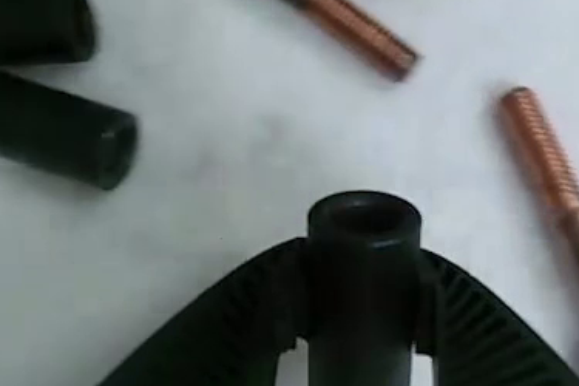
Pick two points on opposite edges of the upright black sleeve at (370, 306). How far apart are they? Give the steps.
Physical span ≈ 1.9 cm
Edges: (312, 306), (420, 306)
Span in pixels = 420 - 312 = 108 px
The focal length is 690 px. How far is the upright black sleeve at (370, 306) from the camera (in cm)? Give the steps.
Depth = focal length * physical span / span in pixels = 690 * 1.9 / 108 = 12.1 cm
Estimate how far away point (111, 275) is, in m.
0.15
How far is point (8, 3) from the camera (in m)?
0.15
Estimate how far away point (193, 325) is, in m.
0.11
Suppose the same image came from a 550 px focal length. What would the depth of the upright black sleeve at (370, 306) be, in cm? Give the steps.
Depth = focal length * physical span / span in pixels = 550 * 1.9 / 108 = 9.7 cm
